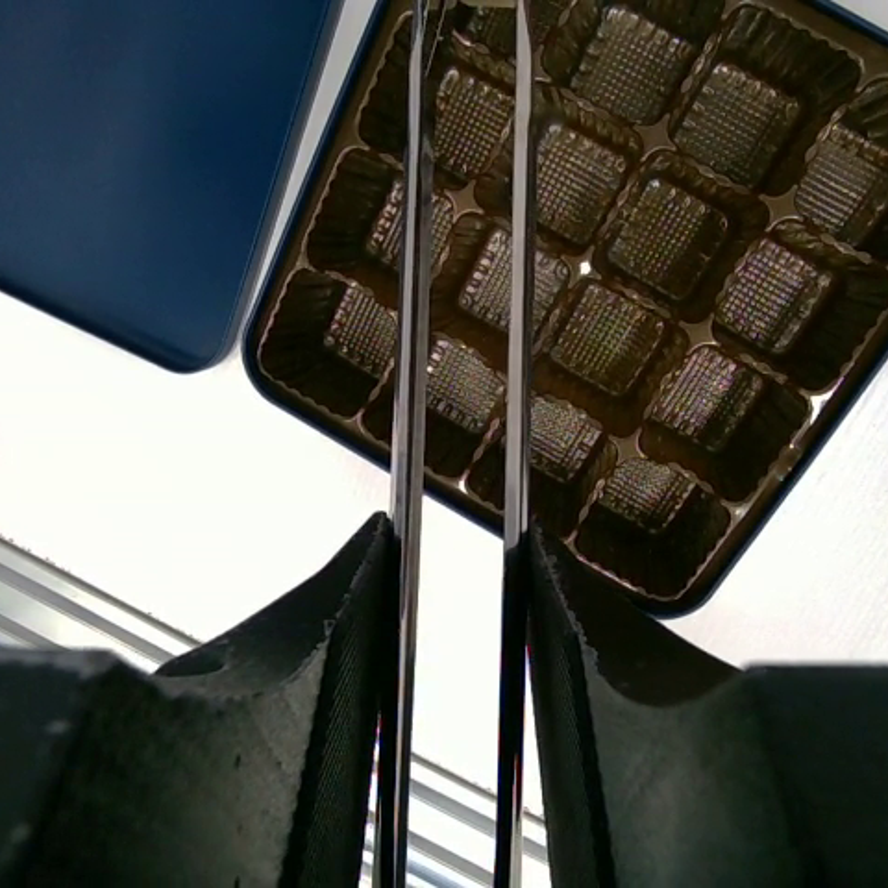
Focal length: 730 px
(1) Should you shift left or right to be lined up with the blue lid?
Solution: left
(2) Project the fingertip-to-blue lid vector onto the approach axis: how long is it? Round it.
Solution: roughly 21cm
